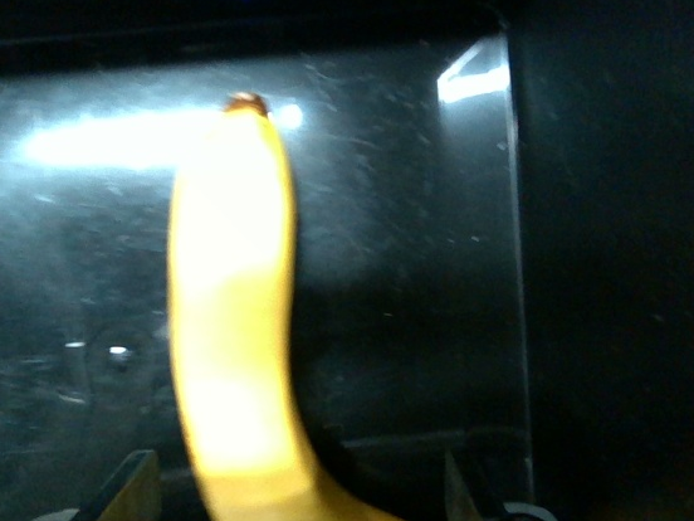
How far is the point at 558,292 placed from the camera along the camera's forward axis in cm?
16.8

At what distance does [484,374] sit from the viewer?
0.187 m

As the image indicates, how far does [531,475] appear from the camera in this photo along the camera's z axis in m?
0.193

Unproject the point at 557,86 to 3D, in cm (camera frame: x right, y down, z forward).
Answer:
(6.6, -5.5, 15.6)

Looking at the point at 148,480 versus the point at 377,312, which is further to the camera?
the point at 377,312

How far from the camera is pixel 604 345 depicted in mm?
149

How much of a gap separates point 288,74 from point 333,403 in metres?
0.119

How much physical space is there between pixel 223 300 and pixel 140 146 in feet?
0.220

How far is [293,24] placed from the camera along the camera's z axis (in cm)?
16.6

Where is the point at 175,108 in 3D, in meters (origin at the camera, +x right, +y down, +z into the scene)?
(-0.058, -0.051, 0.165)

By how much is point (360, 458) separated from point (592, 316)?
3.87 inches

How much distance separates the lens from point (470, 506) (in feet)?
0.390

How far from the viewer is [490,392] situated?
18.8 cm

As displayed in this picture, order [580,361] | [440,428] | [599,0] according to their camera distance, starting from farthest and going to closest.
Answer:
1. [440,428]
2. [580,361]
3. [599,0]

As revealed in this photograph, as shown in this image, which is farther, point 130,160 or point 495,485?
point 495,485

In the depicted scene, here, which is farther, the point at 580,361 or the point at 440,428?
the point at 440,428

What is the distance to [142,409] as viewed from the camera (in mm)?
174

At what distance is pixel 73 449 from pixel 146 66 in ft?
0.455

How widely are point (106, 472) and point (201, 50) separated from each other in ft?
0.508

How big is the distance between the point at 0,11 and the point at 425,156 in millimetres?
140

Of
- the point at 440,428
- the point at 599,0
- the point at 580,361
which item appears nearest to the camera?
the point at 599,0

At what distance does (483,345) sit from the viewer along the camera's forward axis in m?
0.186

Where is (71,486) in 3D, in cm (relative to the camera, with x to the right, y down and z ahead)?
(-10.3, 8.4, 17.5)
